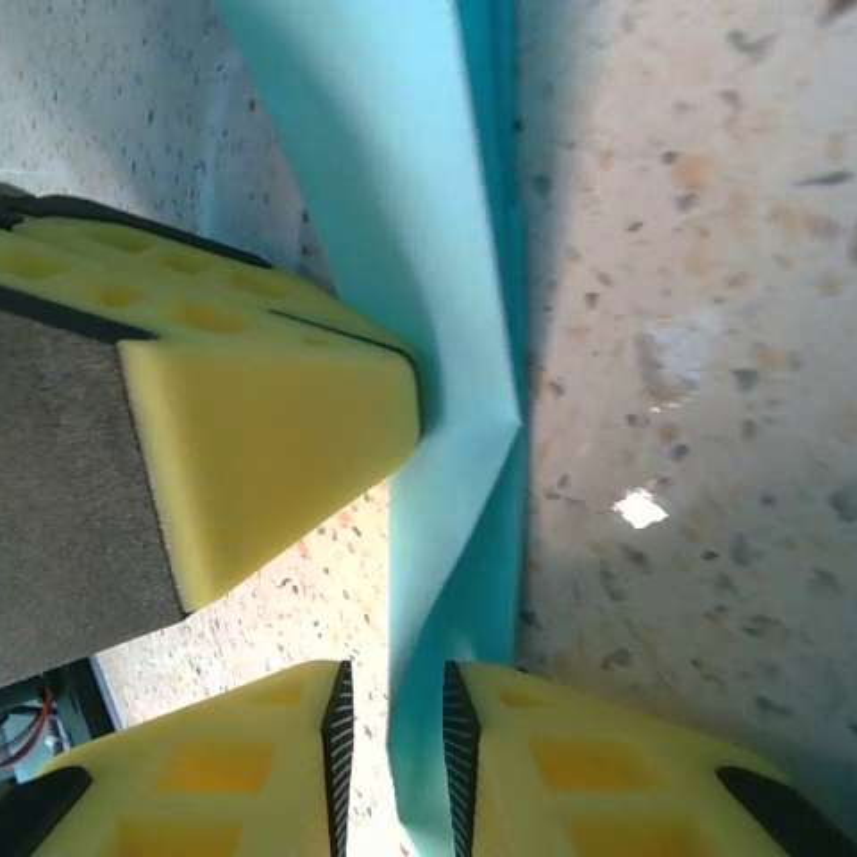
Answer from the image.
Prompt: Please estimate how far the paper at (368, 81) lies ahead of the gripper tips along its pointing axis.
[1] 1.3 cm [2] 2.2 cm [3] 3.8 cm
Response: [3]

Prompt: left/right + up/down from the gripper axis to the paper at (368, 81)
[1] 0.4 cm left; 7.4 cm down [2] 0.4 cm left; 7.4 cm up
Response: [2]

